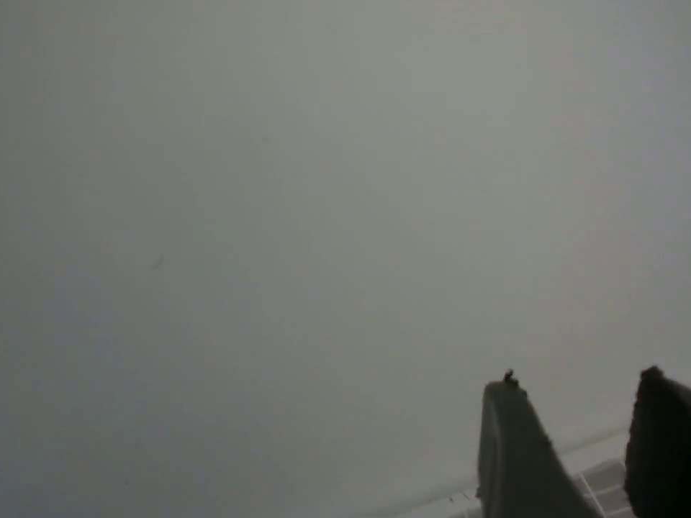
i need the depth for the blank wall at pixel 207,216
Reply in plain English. It's 21.8 inches away.
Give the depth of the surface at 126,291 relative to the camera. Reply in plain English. 22.0 inches from the camera.
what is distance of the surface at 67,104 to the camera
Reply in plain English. Roughly 20.3 inches.
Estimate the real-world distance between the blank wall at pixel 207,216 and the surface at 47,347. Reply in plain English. That's roughly 7.1 inches.
